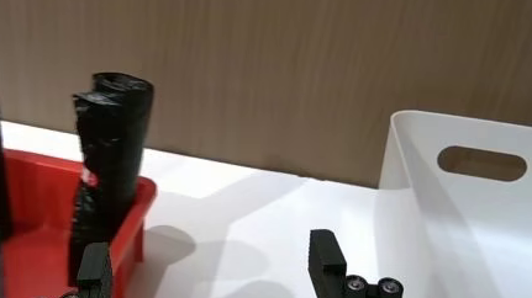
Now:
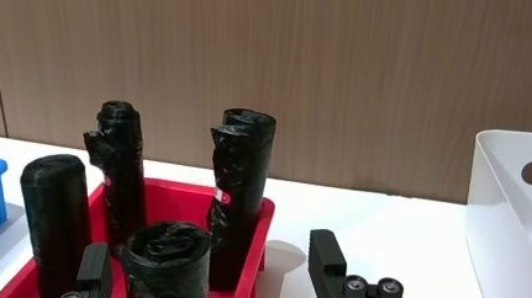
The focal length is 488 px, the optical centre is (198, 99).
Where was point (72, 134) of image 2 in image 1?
out of view
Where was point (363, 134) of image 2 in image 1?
[275, 109]
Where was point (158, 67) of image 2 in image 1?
[50, 21]
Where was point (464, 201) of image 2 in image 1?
[376, 185]
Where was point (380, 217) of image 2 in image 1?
[286, 201]
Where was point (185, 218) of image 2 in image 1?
[58, 199]
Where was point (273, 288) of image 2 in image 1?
[148, 283]
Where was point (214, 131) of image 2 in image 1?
[77, 98]
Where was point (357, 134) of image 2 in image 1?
[268, 109]
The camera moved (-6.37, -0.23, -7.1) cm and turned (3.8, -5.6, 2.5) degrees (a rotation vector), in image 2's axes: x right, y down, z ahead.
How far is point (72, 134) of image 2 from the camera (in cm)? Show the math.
Same point in image 1: out of view, so can't triangulate
Estimated depth ≈ 71.9 cm
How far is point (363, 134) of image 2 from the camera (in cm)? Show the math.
Same point in image 1: (275, 109)
Lens distortion: small
With the camera's turn undone = (275, 109) rotated by (-3.8, 5.6, -2.5) degrees = (326, 138)
Shift in x = 326 - 363 = -37 px
Pixels from centre = 326 - 198 = 128 px
Depth = (focal length · move right - pixels from centre · move ahead) / shift = (488 · (-6.37) - 128 · (-7.1)) / (-37) = (-3108.56 - (-908.8)) / (-37) = -2199.76 / (-37) = 59.5 cm
